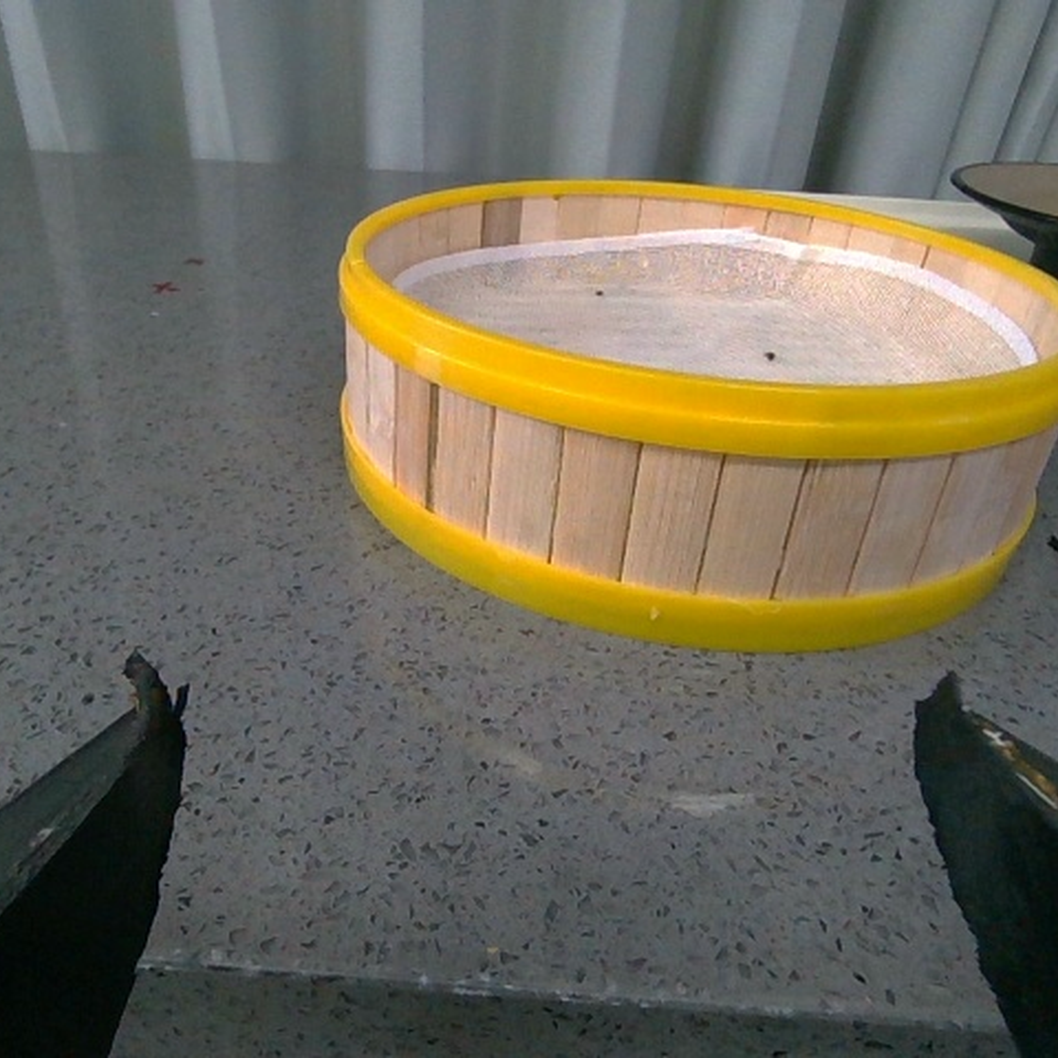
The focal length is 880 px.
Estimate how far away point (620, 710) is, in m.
0.194
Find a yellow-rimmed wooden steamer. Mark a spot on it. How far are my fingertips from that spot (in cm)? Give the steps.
Where the fingertips would meet: at (539, 727), depth ≈ 10.2 cm
Yellow-rimmed wooden steamer: at (695, 508), depth ≈ 19.4 cm
Ahead = object depth - fingertip depth = 19.4 - 10.2 = 9.2 cm
Right of the fingertips ≈ 4.3 cm
Down from the fingertips ≈ -2.9 cm
Straight-line distance = sqrt(ahead^2 + right^2 + down^2) = sqrt(9.2^2 + 4.3^2 + (-2.9)^2) = 10.6 cm
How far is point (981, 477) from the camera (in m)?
0.201
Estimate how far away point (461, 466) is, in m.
0.217
